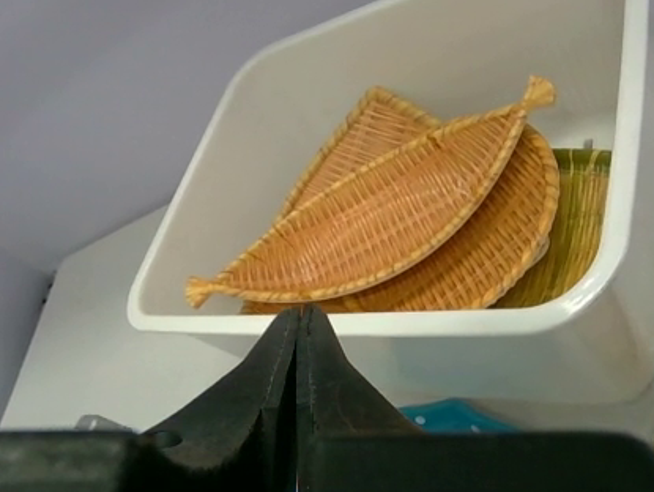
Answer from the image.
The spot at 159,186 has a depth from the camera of 86.2 cm.
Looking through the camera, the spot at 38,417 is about 77.1 cm away.
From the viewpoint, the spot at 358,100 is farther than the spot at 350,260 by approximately 8.5 cm.
